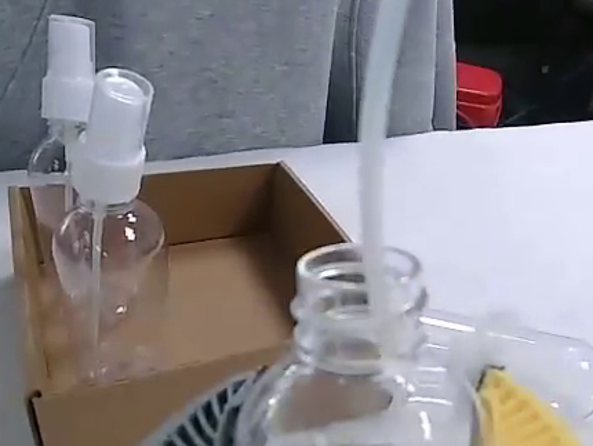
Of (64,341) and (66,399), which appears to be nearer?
(66,399)

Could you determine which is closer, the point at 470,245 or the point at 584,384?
the point at 584,384

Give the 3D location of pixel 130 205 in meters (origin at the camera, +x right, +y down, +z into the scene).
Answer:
(-0.061, -0.006, 0.234)

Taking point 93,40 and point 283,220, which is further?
point 283,220

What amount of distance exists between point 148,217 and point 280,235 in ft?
0.515

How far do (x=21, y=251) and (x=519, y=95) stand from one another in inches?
77.88

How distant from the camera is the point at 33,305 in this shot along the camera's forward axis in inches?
11.29

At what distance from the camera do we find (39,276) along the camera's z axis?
13.35 inches

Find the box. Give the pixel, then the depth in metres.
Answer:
(215, 325), 0.331 metres

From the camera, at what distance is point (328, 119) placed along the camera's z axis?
0.558 meters

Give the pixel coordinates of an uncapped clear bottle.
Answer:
[538,359]

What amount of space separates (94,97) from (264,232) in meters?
0.211

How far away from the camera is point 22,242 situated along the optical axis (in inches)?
11.96

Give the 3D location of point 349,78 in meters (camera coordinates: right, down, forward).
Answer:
(0.047, -0.127, 0.552)

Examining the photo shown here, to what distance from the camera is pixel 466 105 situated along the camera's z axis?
1.566 meters

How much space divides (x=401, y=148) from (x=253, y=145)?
137 millimetres

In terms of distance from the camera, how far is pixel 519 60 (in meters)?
2.011

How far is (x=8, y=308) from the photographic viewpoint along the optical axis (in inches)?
13.25

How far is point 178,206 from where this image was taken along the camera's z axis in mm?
379
